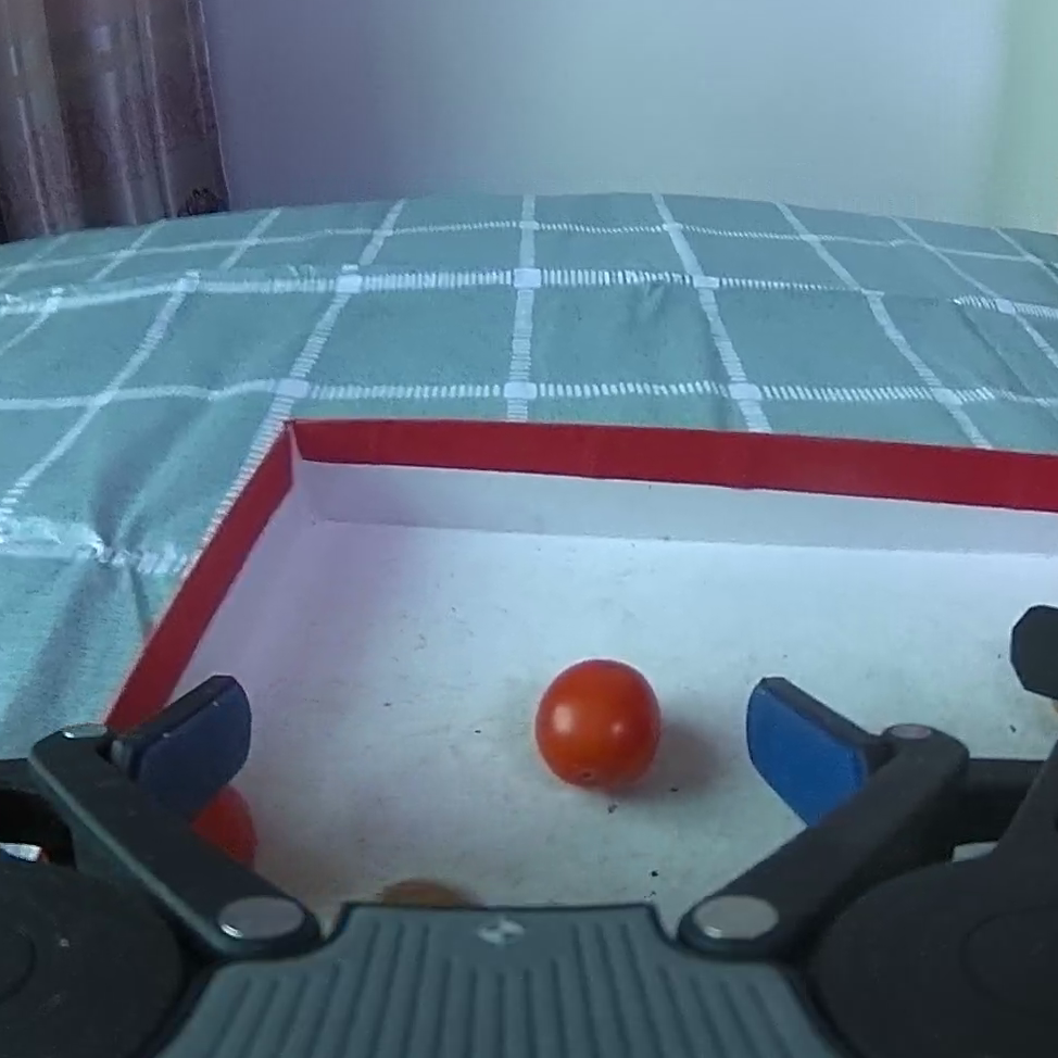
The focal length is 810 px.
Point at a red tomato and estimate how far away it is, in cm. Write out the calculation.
Pixel: (597, 722)
Edge pixels: (587, 789), (609, 659)
Size in the image = √((609 - 587)² + (789 - 659)²) = 132 px
True size ≈ 2.8 cm
Distance from the camera = focal length × true size / size in the image = 810 × 2.8 / 132 = 17.2 cm
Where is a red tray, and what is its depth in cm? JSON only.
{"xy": [219, 551], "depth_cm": 19.1}
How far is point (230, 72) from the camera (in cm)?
108.3
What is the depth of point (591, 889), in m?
0.147
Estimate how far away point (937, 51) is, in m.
0.791
